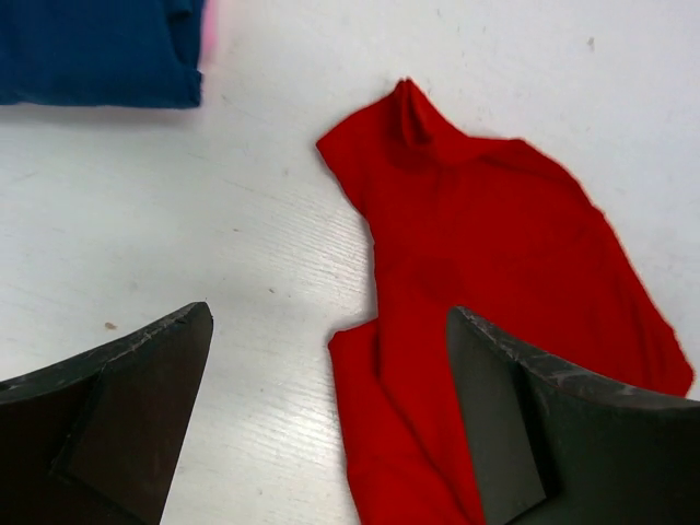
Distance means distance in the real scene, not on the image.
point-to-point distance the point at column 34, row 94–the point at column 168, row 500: 0.256 m.
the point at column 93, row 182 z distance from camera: 0.275 m.
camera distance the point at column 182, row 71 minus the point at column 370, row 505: -0.060 m.
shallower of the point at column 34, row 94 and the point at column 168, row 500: The point at column 34, row 94.
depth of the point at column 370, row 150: 0.296 m.
